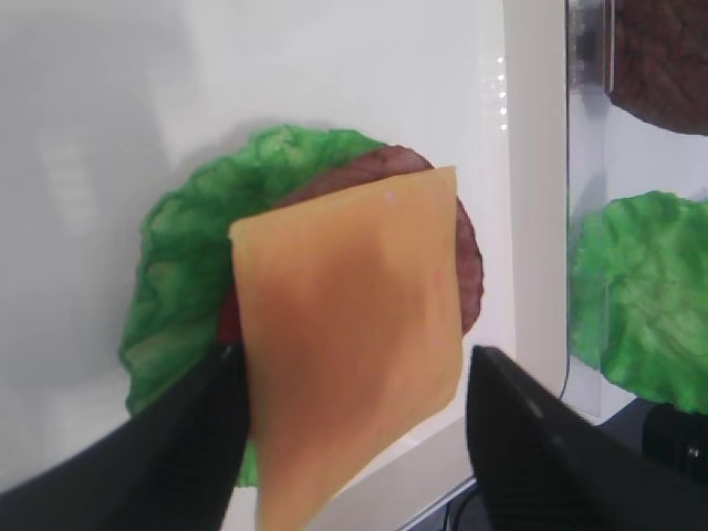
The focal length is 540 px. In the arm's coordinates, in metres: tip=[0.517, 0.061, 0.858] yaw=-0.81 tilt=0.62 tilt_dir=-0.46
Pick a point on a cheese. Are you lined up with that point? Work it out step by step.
Cheese: pixel (344, 354)
Spot straight below the gripper: (320, 343)
Offset right in the picture: about 0.008 m
Offset up in the picture: about -0.005 m
Picture right, in the arm's axes = (cos(yaw), sin(yaw)) = (cos(-0.81), sin(-0.81)) = (0.689, -0.724)
Picture up, in the arm's axes = (-sin(yaw), cos(yaw)) = (0.724, 0.689)
Move = offset right * picture right + offset up * picture up = 0.008 * (0.689, -0.724) + (-0.005) * (0.724, 0.689) = (0.002, -0.009) m
New position = tip + move = (0.517, 0.061) + (0.002, -0.009) = (0.519, 0.052) m
Distance to move = sqrt(0.002^2 + (-0.009)^2) = 0.009 m
Lined up (within 0.02 m)? 0.009 < 0.02, so yes
